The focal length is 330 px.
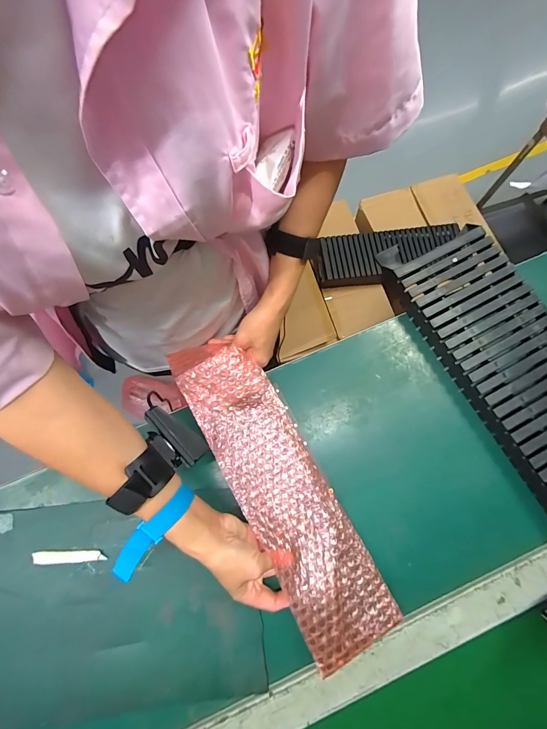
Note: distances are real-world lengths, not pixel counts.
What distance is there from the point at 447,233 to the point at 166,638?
1.097 m

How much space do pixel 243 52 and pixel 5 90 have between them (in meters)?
0.108

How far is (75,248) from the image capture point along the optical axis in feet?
0.632

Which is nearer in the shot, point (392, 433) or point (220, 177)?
point (220, 177)

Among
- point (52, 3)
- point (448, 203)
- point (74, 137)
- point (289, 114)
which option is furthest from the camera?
point (448, 203)

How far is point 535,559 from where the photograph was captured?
35.4cm

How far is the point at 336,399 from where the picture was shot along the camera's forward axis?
1.343 feet

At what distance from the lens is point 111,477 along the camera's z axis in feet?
0.881

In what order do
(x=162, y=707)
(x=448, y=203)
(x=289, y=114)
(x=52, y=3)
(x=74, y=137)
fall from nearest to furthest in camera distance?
1. (x=52, y=3)
2. (x=74, y=137)
3. (x=289, y=114)
4. (x=162, y=707)
5. (x=448, y=203)

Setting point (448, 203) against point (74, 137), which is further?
point (448, 203)

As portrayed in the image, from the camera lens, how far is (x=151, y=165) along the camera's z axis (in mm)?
179

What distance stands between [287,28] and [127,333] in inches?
12.01

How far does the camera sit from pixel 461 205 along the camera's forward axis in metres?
1.065

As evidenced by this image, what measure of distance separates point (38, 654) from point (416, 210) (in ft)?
4.271

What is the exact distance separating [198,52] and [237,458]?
33.5cm

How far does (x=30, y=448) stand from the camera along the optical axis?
0.812 ft

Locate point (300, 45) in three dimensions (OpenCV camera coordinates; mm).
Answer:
(15, -174, 180)

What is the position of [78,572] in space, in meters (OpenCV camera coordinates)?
(-0.214, 0.228, 0.362)

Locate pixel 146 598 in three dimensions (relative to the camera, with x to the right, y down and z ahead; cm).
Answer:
(-13.5, 24.9, 35.2)

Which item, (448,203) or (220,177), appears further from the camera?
(448,203)

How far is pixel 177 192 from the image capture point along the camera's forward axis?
0.628 ft

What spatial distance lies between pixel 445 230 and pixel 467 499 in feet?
2.786

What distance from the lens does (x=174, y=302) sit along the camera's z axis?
33.9 centimetres
